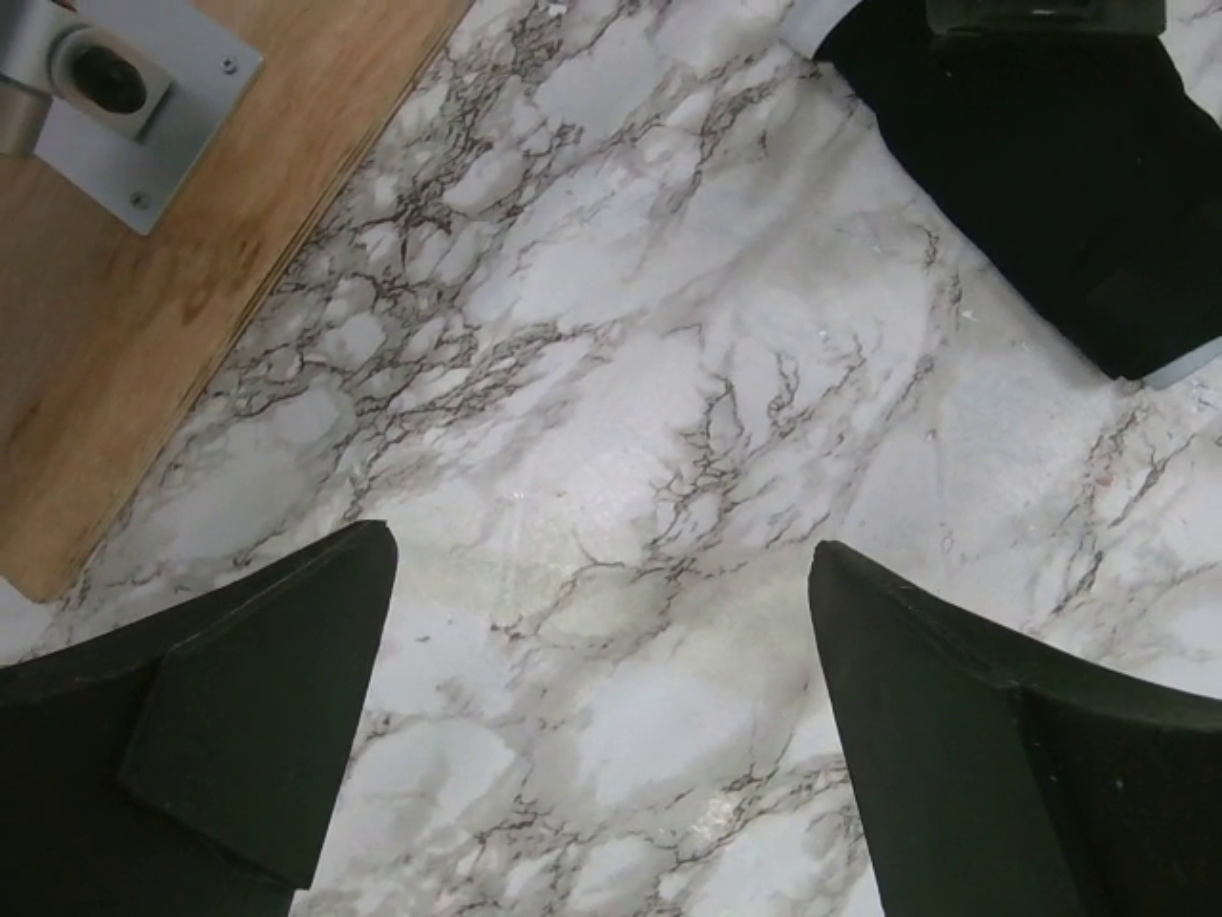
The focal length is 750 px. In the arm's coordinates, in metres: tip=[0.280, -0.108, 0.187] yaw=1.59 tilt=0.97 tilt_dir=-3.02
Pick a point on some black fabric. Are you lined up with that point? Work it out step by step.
Black fabric: at (1066, 151)
Going straight down, the gripper lands at: (668, 547)
Offset right in the picture: about 0.157 m
Offset up in the picture: about 0.148 m
Picture right, in the arm's axes = (cos(yaw), sin(yaw)) = (cos(1.59), sin(1.59)) = (-0.019, 1.000)
Picture up, in the arm's axes = (-sin(yaw), cos(yaw)) = (-1.000, -0.019)
Move = offset right * picture right + offset up * picture up = 0.157 * (-0.019, 1.000) + 0.148 * (-1.000, -0.019) = (-0.151, 0.154) m
Goal = tip + move = (0.280, -0.108) + (-0.151, 0.154) = (0.129, 0.046) m
Length of the move = sqrt((-0.151)^2 + 0.154^2) = 0.216 m
Lined up (within 0.02 m)? 0.216 >= 0.02, so no
